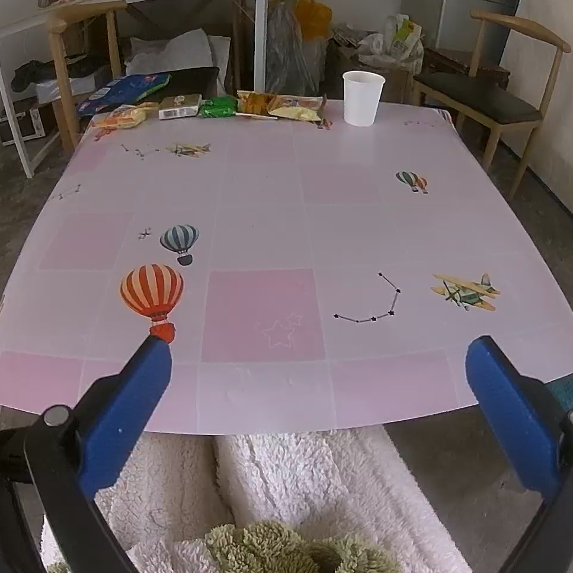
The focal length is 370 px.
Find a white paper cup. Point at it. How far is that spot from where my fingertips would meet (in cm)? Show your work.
Where the fingertips would meet: pixel (313, 335), depth: about 13.1 cm
White paper cup: pixel (361, 87), depth: about 54.6 cm
Forward = object depth - fingertip depth = 54.6 - 13.1 = 41.5 cm
Right of the fingertips: about 7.6 cm
Down from the fingertips: about -28.1 cm
Total distance = sqrt(forward^2 + right^2 + down^2) = sqrt(41.5^2 + 7.6^2 + (-28.1)^2) = 50.7 cm
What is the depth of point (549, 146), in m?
1.360
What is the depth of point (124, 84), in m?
0.831
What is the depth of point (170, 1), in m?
1.657
